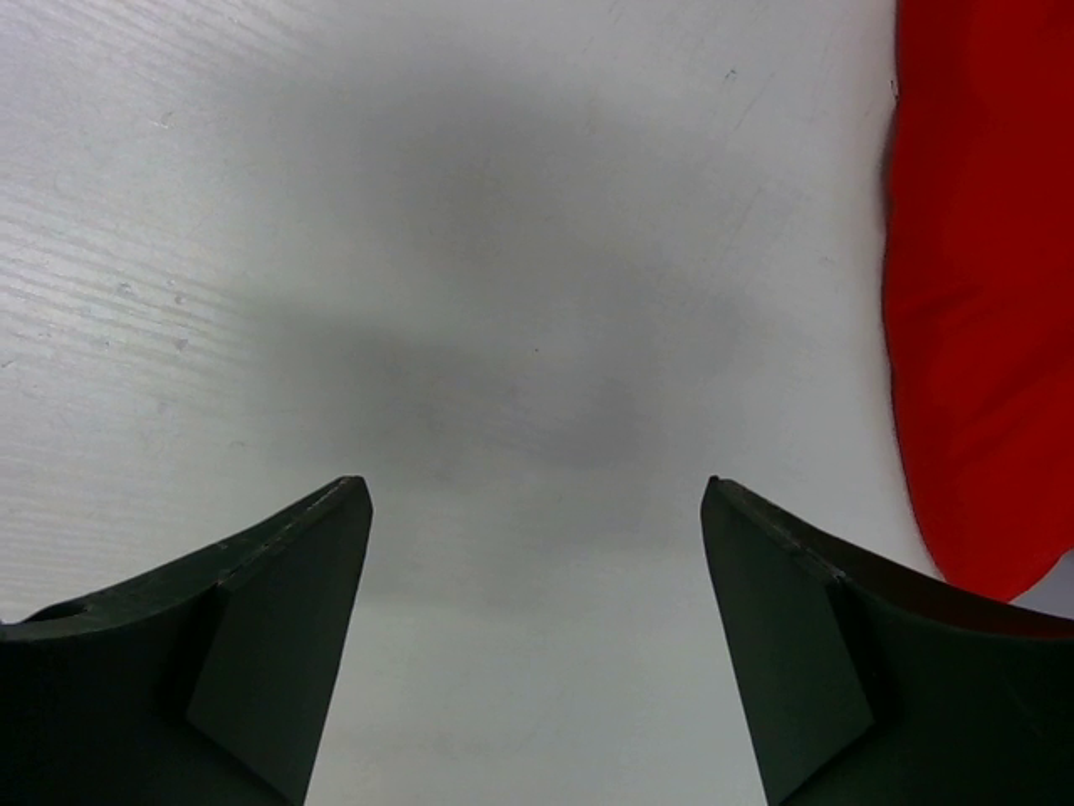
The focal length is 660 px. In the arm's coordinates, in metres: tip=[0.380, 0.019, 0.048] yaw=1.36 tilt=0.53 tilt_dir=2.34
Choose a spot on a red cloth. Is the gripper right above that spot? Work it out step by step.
Red cloth: at (990, 303)
Going straight down, the gripper lands at: (483, 410)
Error right in the picture ≈ 0.150 m
Error up in the picture ≈ 0.025 m
Picture right, in the arm's axes = (cos(yaw), sin(yaw)) = (cos(1.36), sin(1.36)) = (0.209, 0.978)
Picture up, in the arm's axes = (-sin(yaw), cos(yaw)) = (-0.978, 0.209)
Move = error right · picture right + error up · picture up = 0.150 · (0.209, 0.978) + 0.025 · (-0.978, 0.209) = (0.007, 0.152) m
Target = tip + move = (0.380, 0.019) + (0.007, 0.152) = (0.387, 0.171) m
Length of the move = √(0.007² + 0.152²) = 0.152 m
Lined up (within 0.02 m)? 0.152 ≥ 0.02, so no
